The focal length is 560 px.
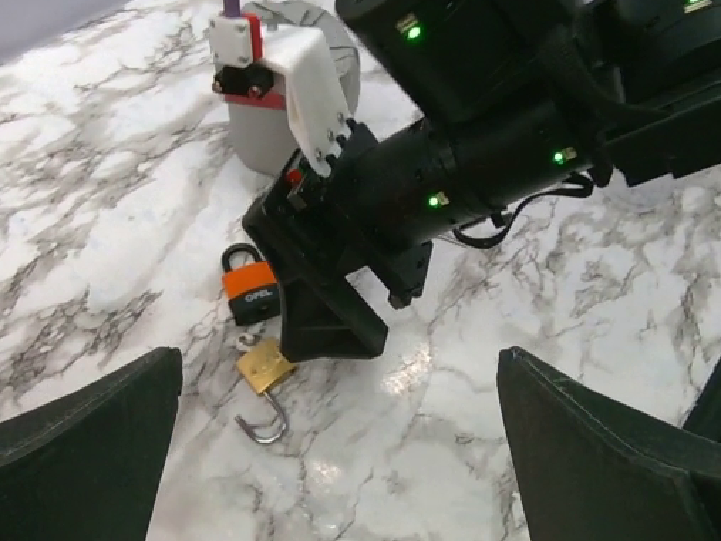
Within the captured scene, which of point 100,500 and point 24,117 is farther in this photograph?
point 24,117

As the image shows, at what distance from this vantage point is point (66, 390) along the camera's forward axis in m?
0.397

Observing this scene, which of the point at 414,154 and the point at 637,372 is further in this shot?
the point at 637,372

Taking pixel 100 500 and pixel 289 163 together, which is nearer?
pixel 100 500

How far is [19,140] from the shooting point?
0.519 meters

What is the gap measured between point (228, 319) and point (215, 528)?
15.4 cm

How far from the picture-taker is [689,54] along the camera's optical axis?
0.607 feet

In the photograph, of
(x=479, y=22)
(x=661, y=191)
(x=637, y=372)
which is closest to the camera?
(x=479, y=22)

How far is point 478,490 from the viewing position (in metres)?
0.384

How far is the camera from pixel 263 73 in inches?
9.94

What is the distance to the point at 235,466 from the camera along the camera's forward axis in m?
0.379

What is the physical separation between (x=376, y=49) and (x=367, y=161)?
80 mm

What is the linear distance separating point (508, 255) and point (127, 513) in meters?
0.428

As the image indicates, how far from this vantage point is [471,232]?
50.3cm

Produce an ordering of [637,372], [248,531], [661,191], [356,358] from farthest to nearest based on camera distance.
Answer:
[661,191], [637,372], [248,531], [356,358]

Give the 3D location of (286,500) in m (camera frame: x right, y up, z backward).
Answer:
(-0.050, -0.155, -0.370)

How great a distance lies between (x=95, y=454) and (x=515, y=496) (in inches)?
13.68

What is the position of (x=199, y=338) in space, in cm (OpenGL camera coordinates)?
(-12.4, -5.2, -42.8)

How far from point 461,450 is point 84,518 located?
337 mm

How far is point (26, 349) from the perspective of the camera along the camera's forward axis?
0.411 meters

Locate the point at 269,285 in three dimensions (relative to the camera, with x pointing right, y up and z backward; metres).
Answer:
(-0.071, -0.012, -0.433)

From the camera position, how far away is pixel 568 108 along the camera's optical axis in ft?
0.702

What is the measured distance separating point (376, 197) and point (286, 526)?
23.0 cm
